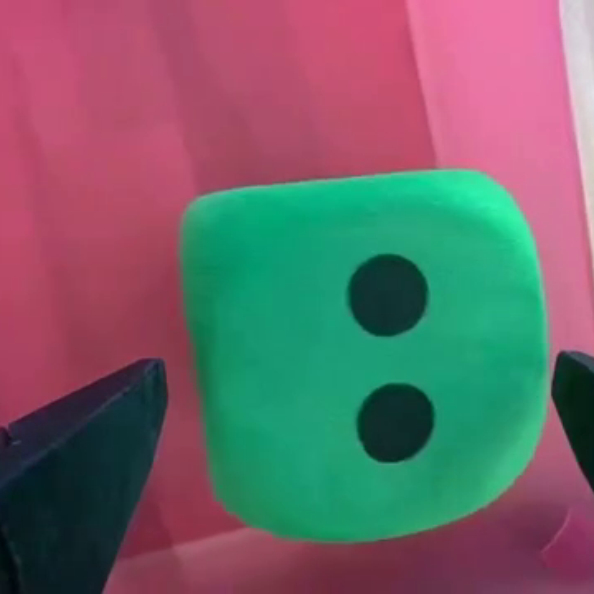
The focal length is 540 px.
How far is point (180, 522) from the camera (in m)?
0.192
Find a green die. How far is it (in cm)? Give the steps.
Pixel: (363, 278)
Opposite edges: (353, 179), (385, 536)
Span in the image = √((385 - 353)² + (536 - 179)²) = 358 px
Physical span ≈ 7.6 cm
Distance = focal length · physical span / span in the image = 540 · 7.6 / 358 = 11.5 cm
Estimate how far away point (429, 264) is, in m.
0.110
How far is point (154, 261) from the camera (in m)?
0.183
